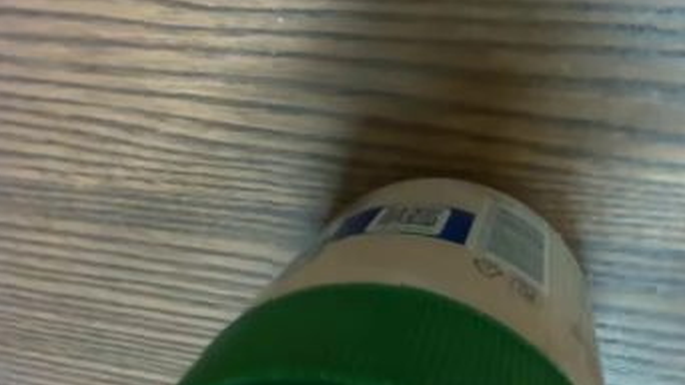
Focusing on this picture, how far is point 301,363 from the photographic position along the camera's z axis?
0.072 meters

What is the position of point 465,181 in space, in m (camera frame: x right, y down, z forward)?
(0.028, -0.002, 0.144)

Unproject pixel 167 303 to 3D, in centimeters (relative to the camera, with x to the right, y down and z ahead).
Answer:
(-4.7, 3.0, 17.7)

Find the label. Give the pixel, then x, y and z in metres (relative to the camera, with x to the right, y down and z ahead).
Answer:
(461,235), at (0.020, 0.007, 0.108)

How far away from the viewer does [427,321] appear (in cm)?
8.0

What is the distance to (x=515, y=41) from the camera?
0.134 meters

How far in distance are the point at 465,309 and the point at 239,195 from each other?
0.089 meters

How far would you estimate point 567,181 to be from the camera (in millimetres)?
138

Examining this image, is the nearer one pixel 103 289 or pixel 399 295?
pixel 399 295

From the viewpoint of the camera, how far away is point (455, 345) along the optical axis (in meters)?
0.077

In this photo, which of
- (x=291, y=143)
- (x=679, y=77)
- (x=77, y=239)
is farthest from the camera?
(x=77, y=239)

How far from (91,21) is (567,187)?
4.64 inches

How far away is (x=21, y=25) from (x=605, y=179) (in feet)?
0.471

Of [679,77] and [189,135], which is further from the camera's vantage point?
[189,135]

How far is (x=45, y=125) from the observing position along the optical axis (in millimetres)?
173

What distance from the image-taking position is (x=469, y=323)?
0.271ft

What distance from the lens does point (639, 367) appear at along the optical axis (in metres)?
0.144

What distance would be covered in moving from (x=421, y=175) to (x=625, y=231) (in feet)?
0.153
